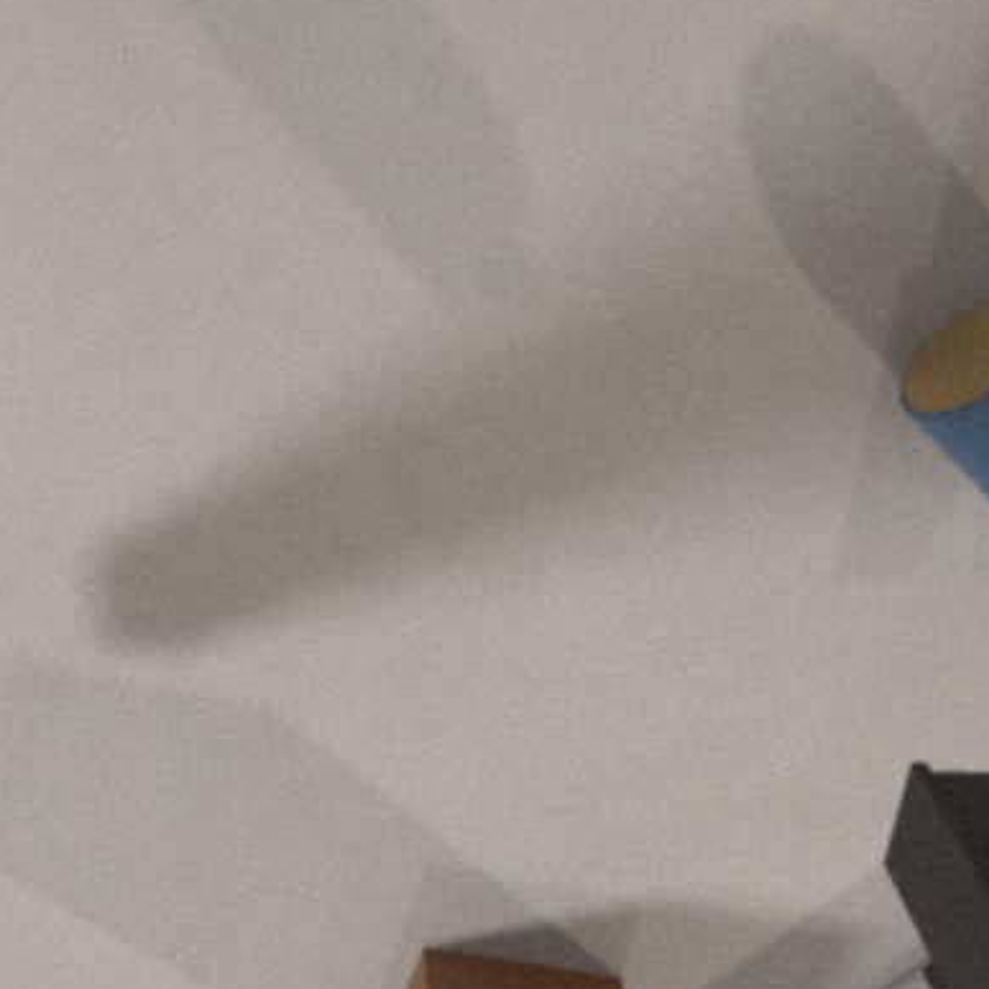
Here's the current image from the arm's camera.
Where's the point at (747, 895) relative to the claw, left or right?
right
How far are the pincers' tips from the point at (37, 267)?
59 millimeters
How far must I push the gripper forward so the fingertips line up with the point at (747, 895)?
26 millimeters
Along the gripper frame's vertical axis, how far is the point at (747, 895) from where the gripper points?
down 37 millimeters
